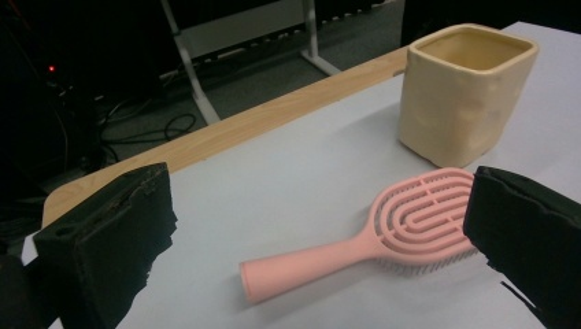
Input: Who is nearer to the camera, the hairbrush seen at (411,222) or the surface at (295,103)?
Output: the hairbrush seen at (411,222)
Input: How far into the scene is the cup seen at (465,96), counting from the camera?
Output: 24.1 centimeters
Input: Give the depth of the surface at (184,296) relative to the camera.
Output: 24.2 centimeters
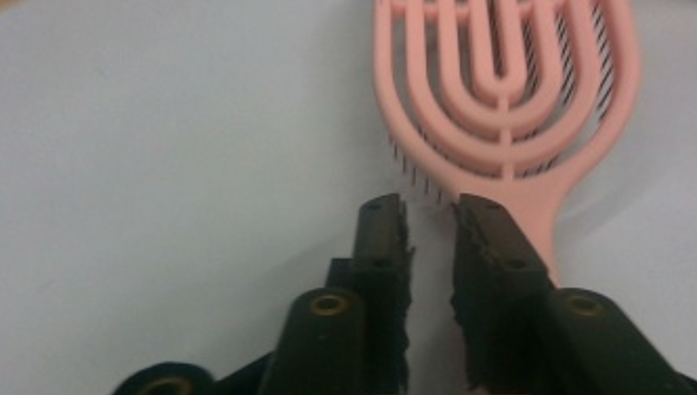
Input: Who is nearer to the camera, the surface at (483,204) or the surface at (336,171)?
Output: the surface at (483,204)
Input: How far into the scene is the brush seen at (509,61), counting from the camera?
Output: 12.8 centimeters
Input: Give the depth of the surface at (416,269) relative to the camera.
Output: 13.9 centimeters
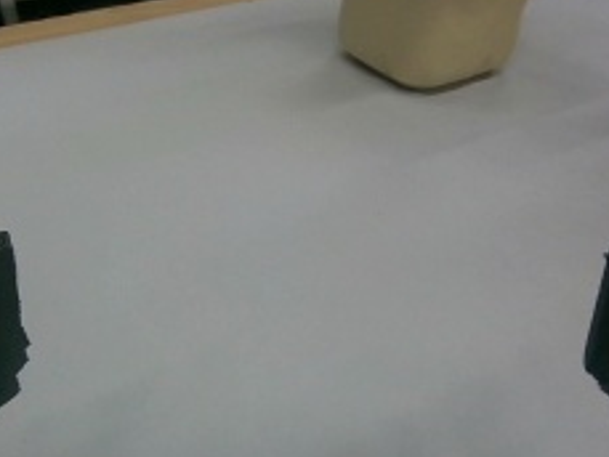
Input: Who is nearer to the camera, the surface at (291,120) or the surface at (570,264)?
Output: the surface at (570,264)
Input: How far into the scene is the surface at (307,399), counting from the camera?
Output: 17.0 centimeters
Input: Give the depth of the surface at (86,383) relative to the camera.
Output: 16.8 centimeters
